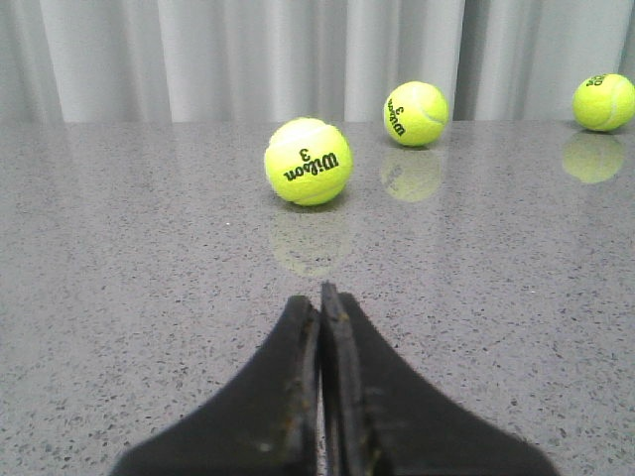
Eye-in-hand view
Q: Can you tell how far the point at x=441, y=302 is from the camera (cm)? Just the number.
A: 27.0
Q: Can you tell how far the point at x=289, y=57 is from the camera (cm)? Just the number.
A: 62.4
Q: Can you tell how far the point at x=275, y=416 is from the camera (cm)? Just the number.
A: 6.8
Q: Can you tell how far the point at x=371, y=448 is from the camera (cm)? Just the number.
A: 6.3
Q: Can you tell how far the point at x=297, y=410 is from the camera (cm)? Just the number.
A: 7.1
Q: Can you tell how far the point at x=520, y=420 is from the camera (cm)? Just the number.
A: 19.6
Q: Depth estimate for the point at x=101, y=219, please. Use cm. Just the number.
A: 38.2
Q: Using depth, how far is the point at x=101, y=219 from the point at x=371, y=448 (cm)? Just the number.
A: 36.5
